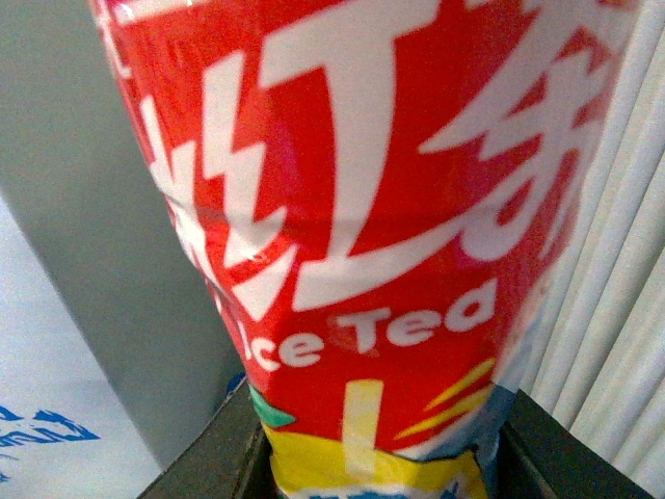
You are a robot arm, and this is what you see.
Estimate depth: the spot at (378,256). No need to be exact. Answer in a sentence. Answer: The spot at (378,256) sits 54 mm from the camera.
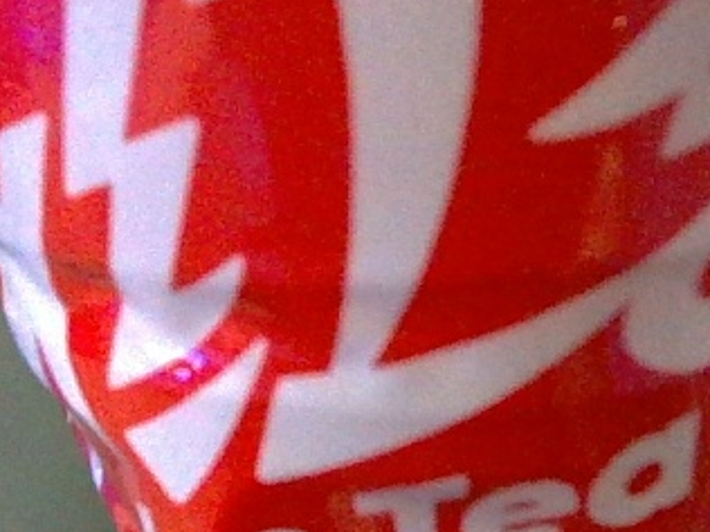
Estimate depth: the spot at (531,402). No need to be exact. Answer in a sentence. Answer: The spot at (531,402) sits 53 mm from the camera.
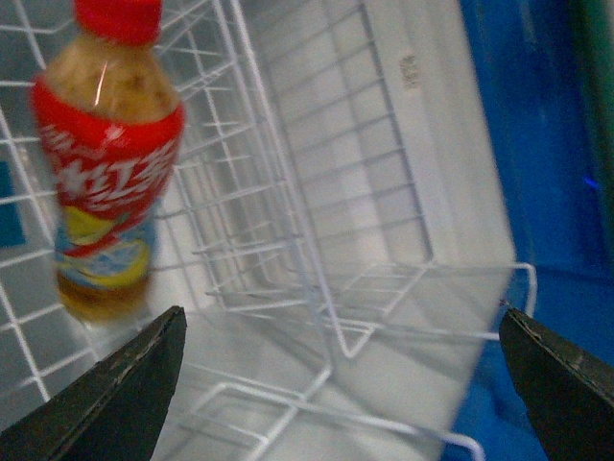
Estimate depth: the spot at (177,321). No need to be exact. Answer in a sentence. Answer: The spot at (177,321) sits 97 mm from the camera.
